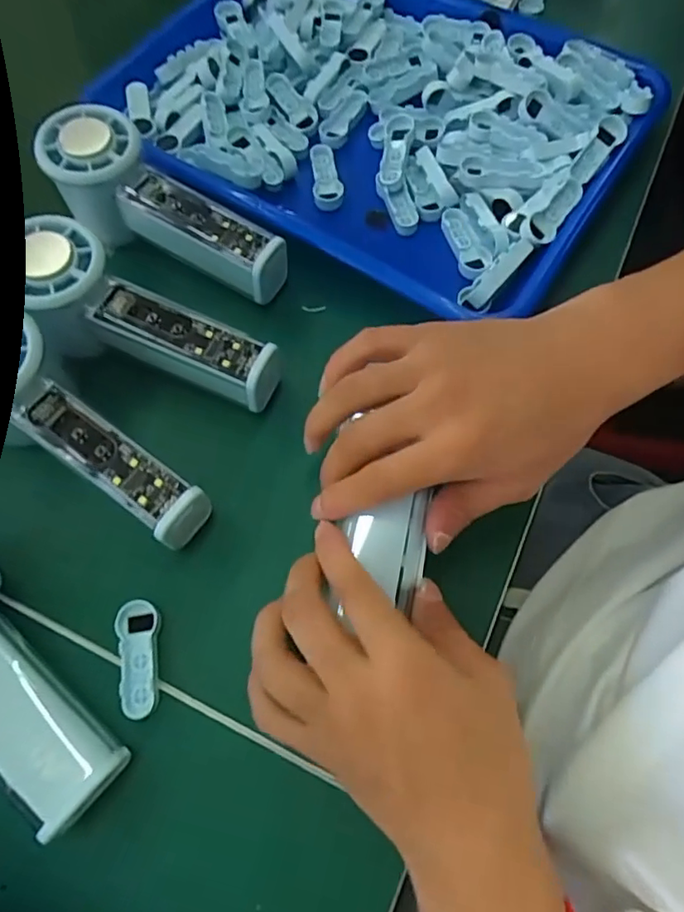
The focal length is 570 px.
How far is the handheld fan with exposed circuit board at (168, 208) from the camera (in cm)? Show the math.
Opposite edges: (41, 123), (269, 302)
Actual size ≈ 17.2 cm
Size in the image = √((269 − 41)² + (302 − 123)²) = 290 px
Depth = focal length × actual size / size in the image = 570 × 17.2 / 290 = 33.8 cm
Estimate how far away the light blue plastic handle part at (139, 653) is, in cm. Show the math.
Opposite edges: (136, 599), (136, 721)
Actual size ≈ 5.7 cm
Size in the image = 721 − 599 = 122 px
Depth = focal length × actual size / size in the image = 570 × 5.7 / 122 = 26.6 cm
